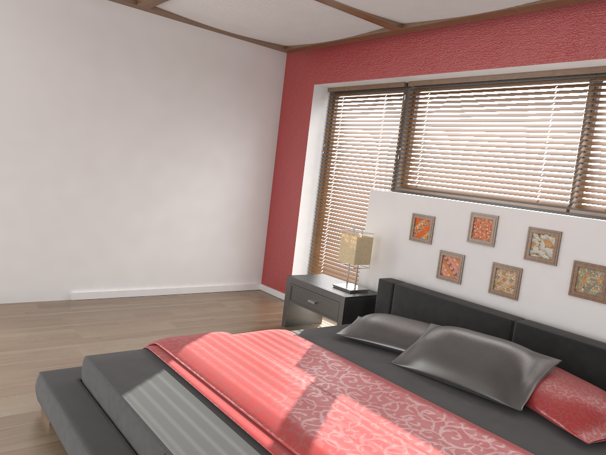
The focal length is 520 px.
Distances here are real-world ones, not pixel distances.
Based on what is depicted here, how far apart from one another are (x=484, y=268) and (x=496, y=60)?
1382 mm

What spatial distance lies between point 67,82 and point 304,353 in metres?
2.90

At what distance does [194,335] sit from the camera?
2.76m

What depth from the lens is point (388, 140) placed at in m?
4.52

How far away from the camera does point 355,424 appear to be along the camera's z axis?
6.43 feet

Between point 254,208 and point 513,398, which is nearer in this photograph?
point 513,398

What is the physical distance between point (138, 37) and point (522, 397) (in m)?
3.89

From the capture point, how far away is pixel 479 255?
135 inches

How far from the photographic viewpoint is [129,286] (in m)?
4.66

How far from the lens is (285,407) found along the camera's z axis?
2024 mm

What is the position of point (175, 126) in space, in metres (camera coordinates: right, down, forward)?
(-1.14, -0.90, 4.69)

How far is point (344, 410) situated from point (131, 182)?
3.16 meters

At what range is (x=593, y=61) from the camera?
3051mm

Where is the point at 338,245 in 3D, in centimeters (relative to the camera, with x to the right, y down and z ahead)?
(33, 17, 490)

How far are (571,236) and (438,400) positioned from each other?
1.30 metres

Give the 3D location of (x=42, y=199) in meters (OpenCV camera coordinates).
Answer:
(-2.04, -0.22, 4.11)

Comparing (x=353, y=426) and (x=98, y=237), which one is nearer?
(x=353, y=426)

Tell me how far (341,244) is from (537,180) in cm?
144

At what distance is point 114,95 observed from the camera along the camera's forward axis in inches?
170

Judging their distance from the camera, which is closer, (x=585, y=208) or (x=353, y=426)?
(x=353, y=426)

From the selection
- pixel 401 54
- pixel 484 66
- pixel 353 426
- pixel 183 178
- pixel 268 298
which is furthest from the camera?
pixel 268 298

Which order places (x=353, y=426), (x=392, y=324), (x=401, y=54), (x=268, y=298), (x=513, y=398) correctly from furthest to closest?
(x=268, y=298) > (x=401, y=54) > (x=392, y=324) > (x=513, y=398) > (x=353, y=426)

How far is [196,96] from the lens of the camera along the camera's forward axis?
4.77 meters
